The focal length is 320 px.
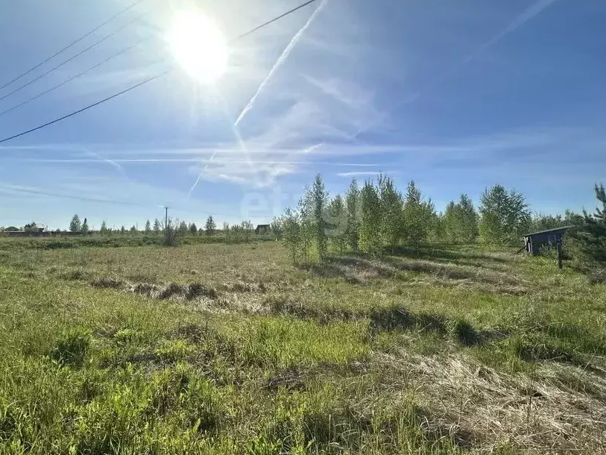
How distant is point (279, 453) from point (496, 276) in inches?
689

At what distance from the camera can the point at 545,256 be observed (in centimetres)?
2796

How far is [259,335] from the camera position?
673 cm

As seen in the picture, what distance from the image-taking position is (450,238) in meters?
49.1

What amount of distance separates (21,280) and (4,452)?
1332 centimetres

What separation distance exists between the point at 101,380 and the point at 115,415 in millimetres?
1328

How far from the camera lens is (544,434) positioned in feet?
10.9

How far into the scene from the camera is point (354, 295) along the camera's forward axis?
40.7ft

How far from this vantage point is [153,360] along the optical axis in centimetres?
529

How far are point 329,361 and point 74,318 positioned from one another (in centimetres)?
593

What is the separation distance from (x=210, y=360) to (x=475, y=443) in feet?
12.5

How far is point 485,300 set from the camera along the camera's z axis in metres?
11.6

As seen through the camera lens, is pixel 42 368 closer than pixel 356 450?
No

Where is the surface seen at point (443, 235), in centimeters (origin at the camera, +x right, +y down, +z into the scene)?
(2116, 114, 4889)

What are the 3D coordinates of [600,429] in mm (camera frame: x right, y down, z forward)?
(3046, 2059, 3451)

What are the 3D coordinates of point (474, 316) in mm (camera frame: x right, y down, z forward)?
(4232, 2190, 8153)

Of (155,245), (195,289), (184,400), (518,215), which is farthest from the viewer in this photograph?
(155,245)

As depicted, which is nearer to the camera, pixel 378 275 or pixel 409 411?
pixel 409 411

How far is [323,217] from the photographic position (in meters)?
30.2

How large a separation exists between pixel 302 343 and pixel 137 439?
11.8 ft

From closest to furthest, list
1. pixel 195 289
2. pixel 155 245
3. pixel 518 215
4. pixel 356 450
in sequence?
pixel 356 450 → pixel 195 289 → pixel 518 215 → pixel 155 245

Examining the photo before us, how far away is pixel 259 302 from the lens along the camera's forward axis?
35.1ft

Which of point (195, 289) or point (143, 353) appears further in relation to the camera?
point (195, 289)
